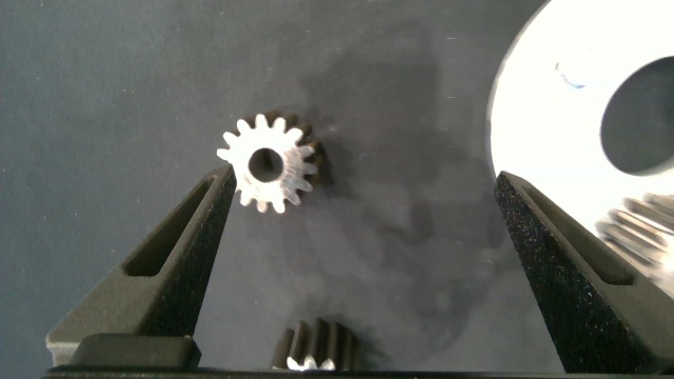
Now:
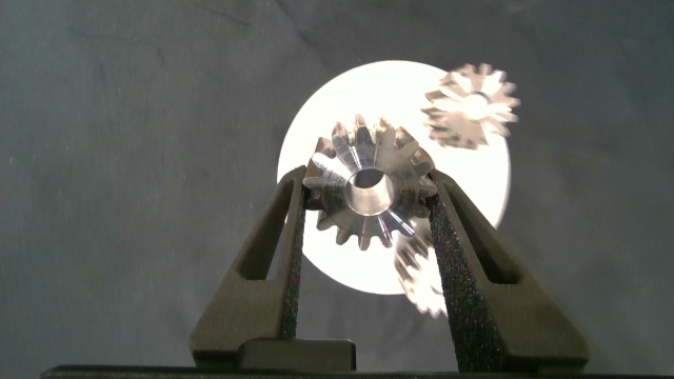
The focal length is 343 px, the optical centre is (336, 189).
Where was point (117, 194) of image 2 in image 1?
[290, 36]
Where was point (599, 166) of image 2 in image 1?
out of view
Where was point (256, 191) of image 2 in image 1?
[462, 81]
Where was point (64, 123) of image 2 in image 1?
out of view
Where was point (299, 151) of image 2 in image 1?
[546, 40]
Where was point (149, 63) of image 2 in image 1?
out of view
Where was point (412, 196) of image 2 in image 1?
moved
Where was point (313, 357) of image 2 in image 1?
on the gripper
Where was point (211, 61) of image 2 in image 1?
out of view
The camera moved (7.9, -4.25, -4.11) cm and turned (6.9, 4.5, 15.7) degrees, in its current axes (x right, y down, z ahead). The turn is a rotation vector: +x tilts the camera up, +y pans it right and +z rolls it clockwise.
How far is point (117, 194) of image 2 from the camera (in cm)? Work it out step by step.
Same point in image 1: (290, 36)
Lens distortion: small
Corrected for the turn = (290, 36) rotated by (-6.9, -4.5, -15.7) degrees = (232, 102)
Parallax in x = 232 - 117 = 115 px
Pixels from centre = 232 - 336 = -104 px
Depth = (focal length * move right - pixels from centre * move ahead) / parallax = (343 * 7.9 - (-104) * (-4.11)) / 115 = (2709.7 - 427.44) / 115 = 2282.26 / 115 = 19.8 cm
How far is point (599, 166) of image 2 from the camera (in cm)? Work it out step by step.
Same point in image 1: out of view, so can't triangulate
Estimated depth ~ 22.0 cm
